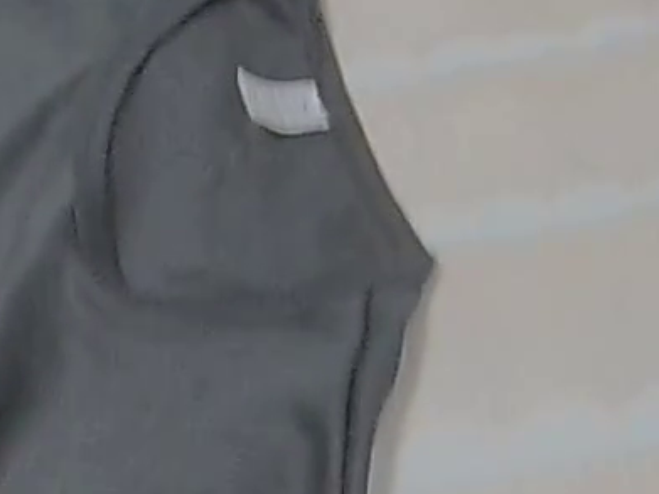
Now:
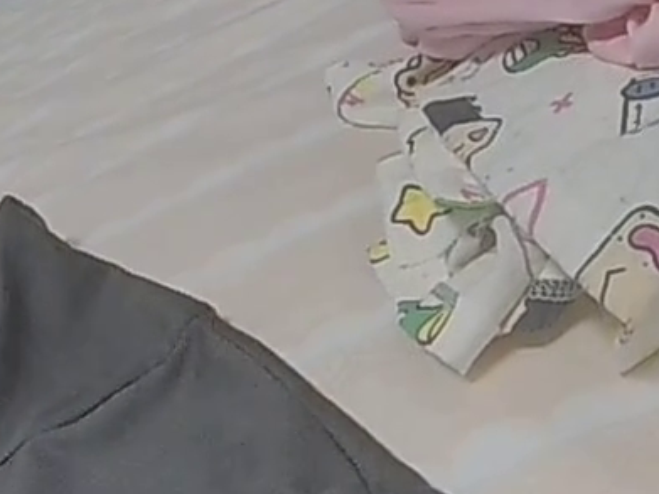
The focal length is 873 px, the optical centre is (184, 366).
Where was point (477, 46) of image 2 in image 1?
out of view
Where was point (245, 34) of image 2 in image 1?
out of view
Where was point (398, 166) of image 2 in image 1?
out of view
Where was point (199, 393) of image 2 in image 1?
out of view
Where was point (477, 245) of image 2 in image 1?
out of view
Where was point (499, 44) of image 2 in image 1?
out of view
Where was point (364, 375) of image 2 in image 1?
out of view
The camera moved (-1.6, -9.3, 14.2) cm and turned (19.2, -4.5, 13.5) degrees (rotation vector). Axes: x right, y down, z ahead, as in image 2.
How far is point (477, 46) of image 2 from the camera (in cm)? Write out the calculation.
In image 1: out of view, so can't triangulate
Estimated depth ≈ 33.4 cm
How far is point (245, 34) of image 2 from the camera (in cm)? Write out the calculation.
In image 1: out of view, so can't triangulate
Estimated depth ≈ 55.5 cm
